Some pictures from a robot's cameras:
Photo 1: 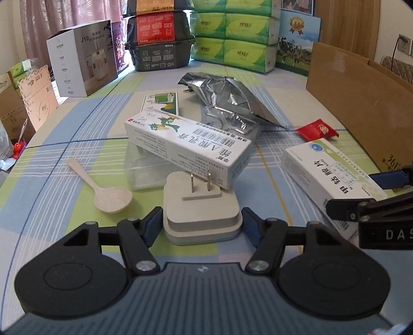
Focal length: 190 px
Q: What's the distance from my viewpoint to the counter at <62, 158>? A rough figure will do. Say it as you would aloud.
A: Two hundred thirty-two millimetres
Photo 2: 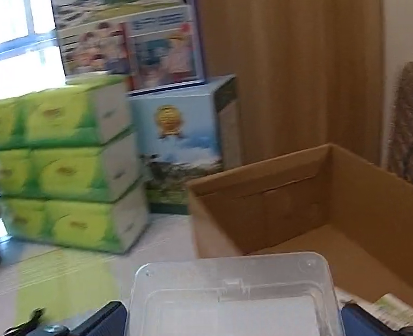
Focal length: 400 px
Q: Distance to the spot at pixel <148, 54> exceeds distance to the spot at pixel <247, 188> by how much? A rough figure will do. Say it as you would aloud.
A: Ninety-eight millimetres
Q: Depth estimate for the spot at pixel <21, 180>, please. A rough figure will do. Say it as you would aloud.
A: Five hundred eighty-eight millimetres
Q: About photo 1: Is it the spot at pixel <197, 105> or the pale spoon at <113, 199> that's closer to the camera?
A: The pale spoon at <113, 199>
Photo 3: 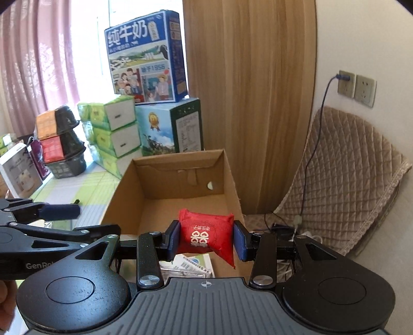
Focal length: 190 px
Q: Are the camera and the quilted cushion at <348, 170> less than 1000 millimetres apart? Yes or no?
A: Yes
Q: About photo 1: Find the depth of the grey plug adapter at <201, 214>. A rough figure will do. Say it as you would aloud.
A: One hundred thirty-three millimetres
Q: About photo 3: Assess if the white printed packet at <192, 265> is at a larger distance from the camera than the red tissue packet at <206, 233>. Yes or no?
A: Yes
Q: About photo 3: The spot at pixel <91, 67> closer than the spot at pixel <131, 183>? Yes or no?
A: No
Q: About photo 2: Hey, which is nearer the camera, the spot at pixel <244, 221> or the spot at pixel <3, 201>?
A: The spot at pixel <244, 221>
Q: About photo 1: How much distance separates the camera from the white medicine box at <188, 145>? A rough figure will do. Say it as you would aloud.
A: One hundred fifty-two millimetres
